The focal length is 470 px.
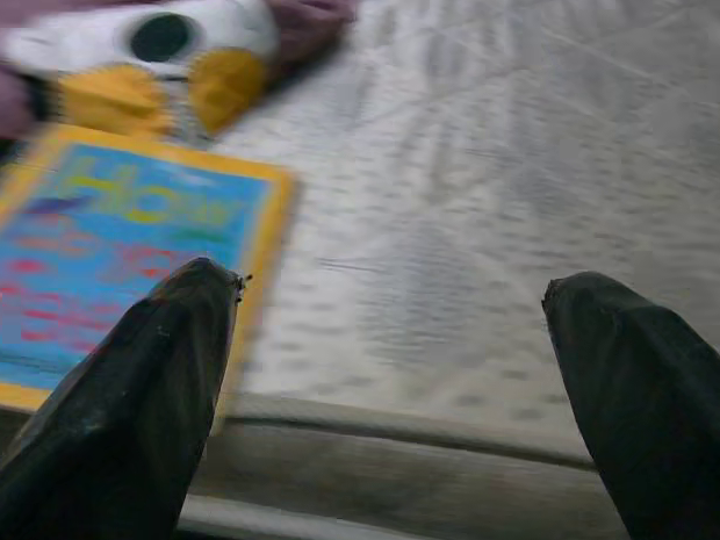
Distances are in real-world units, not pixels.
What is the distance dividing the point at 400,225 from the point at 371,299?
61mm

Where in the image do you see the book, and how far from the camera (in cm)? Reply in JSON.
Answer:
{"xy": [112, 258], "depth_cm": 26.0}

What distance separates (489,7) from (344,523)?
0.54m

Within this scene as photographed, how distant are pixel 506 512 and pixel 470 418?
0.161ft

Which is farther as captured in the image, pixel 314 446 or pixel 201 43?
pixel 201 43

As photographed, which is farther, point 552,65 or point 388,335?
point 552,65

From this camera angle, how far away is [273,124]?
36.7 cm

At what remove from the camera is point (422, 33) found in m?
0.48

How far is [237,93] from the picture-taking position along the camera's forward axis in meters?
0.35

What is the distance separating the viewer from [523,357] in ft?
0.80

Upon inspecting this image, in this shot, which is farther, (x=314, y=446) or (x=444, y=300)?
(x=444, y=300)

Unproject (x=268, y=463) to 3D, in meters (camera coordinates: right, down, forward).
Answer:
(-0.045, 0.096, 0.231)

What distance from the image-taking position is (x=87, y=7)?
0.44 m

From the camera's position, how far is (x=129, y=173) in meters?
0.30

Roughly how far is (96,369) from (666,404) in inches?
3.00

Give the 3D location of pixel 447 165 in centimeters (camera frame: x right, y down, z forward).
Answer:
(6.5, -7.7, 34.2)

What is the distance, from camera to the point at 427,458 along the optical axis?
0.720 ft

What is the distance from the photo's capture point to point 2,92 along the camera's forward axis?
0.30m
